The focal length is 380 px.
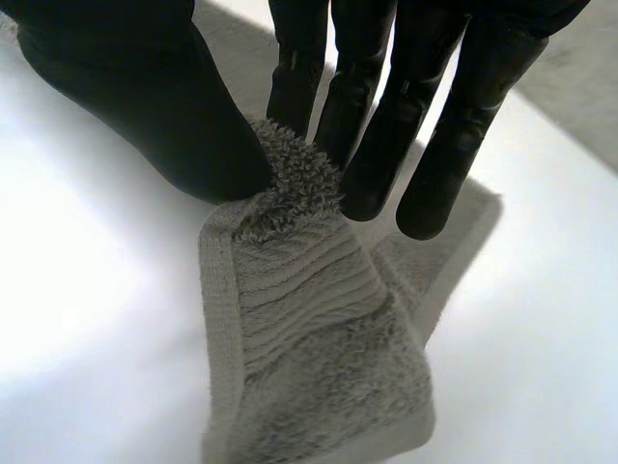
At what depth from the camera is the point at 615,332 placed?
1.258 feet

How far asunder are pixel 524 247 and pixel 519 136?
0.675 feet

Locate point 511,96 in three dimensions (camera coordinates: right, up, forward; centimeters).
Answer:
(32.6, 21.0, 59.9)

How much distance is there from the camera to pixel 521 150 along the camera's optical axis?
0.524 m

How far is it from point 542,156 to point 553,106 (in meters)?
0.112

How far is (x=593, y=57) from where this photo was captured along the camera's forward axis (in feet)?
1.728

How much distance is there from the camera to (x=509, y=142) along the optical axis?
52.6cm

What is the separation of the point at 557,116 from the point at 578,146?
5.6cm

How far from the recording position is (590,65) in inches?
20.97

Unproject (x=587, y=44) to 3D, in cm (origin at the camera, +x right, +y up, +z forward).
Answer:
(39.5, 25.7, 52.7)

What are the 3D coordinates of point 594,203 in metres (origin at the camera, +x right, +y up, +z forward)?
(0.384, 0.034, 0.502)

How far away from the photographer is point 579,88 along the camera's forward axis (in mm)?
550

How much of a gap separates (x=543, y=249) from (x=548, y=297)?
0.204ft

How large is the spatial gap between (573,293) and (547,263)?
38 millimetres

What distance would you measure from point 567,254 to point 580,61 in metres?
0.303

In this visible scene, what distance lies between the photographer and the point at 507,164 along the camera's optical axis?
49.5 cm

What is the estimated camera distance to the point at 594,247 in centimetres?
45.2

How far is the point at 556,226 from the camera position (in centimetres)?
45.5
